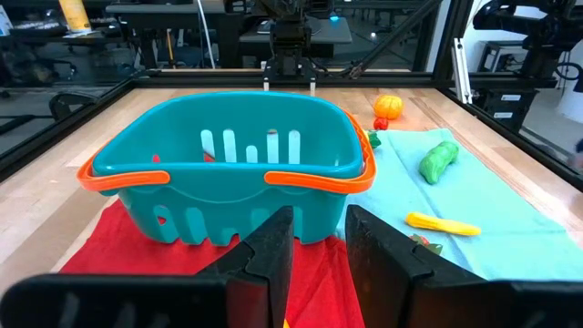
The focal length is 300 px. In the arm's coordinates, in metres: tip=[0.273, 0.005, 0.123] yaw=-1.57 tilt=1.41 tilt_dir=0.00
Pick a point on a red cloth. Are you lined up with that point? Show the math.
Red cloth: pixel (118, 251)
Going straight down, the gripper lands: below the image
Gap right in the image ≈ -0.169 m
Gap up in the image ≈ 0.108 m
Image right, in the arm's axes = (cos(yaw), sin(yaw)) = (cos(-1.57), sin(-1.57)) = (0.001, -1.000)
Image up, in the arm's axes = (-sin(yaw), cos(yaw)) = (1.000, 0.001)
Move = gap right × image right + gap up × image up = -0.169 × (0.001, -1.000) + 0.108 × (1.000, 0.001) = (0.108, 0.169) m
New position = tip + move = (0.273, 0.005) + (0.108, 0.169) = (0.381, 0.174) m
Distance to move = √(0.108² + 0.169²) = 0.201 m
Lined up (within 0.02 m)? 0.201 ≥ 0.02, so no
